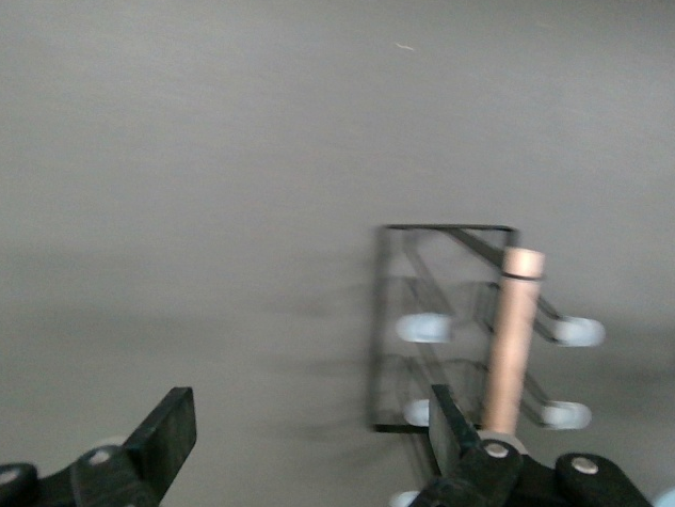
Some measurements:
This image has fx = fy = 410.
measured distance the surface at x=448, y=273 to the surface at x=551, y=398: 19.0 centimetres.
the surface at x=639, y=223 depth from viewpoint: 41.4 centimetres.
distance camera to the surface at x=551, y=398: 45.3 centimetres.
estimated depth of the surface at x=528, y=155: 40.0 centimetres.
